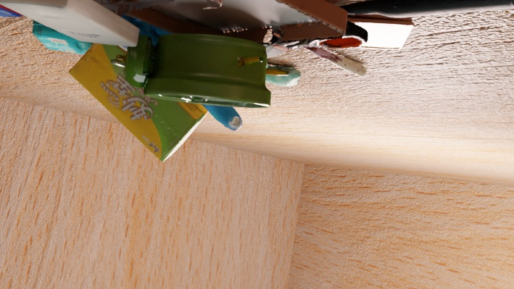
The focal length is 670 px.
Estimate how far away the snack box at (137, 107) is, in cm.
86.9
